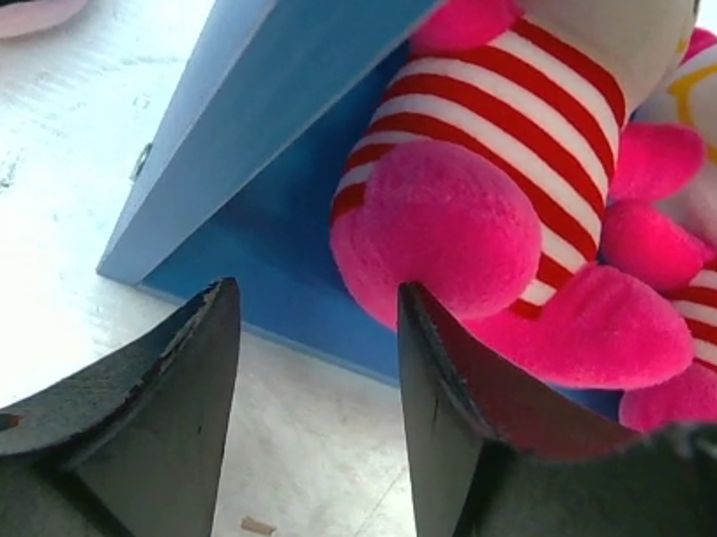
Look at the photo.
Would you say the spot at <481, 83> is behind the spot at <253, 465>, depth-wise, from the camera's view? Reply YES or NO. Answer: NO
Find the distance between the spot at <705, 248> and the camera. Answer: 23.3 cm
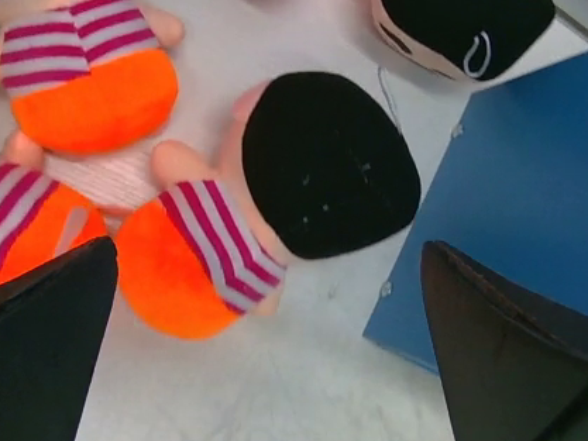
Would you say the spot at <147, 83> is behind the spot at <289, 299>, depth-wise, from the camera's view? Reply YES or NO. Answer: NO
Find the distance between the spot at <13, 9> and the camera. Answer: 26.2 cm
